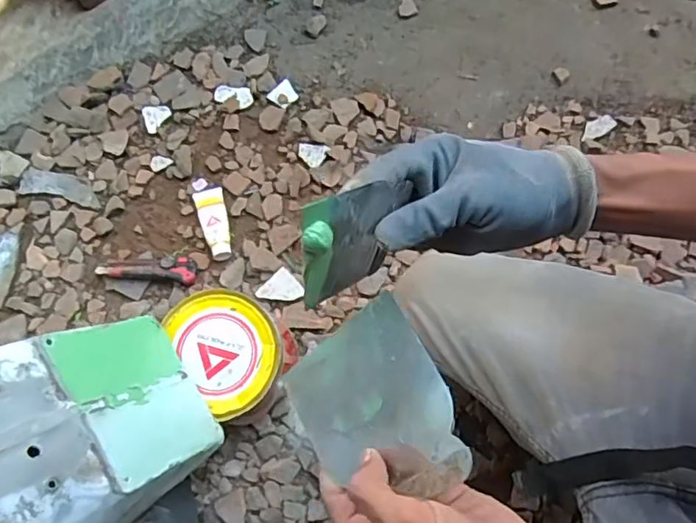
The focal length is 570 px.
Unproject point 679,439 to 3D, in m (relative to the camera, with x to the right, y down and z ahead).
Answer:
(0.267, 0.143, 0.462)

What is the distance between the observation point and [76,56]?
904mm

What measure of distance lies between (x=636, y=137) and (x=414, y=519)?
2.476 feet

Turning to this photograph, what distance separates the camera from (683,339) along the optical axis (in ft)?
1.71

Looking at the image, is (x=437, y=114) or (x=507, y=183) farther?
(x=437, y=114)

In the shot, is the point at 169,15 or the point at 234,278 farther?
the point at 169,15

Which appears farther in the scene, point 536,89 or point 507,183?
point 536,89

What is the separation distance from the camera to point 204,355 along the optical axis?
663 mm

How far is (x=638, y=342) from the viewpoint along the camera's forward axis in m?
0.54

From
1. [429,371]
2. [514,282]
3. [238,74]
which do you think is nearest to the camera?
[429,371]

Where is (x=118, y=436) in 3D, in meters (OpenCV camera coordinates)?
(-0.207, 0.158, 0.517)

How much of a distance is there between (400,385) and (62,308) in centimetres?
66.1

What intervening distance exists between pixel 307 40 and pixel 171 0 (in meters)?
0.23

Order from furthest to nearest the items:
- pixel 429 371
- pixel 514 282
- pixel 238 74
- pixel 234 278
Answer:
pixel 238 74
pixel 234 278
pixel 514 282
pixel 429 371

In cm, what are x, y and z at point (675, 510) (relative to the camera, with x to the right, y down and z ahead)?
(25.1, 19.0, 44.0)

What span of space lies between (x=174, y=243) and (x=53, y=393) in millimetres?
407

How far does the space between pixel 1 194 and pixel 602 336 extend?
86.6cm

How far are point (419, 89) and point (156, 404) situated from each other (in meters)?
0.62

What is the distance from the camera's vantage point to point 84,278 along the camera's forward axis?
0.85 metres

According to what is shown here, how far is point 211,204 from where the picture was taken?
87.0cm

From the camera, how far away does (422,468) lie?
0.35m

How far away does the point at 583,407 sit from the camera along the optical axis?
51.1cm

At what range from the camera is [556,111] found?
888mm
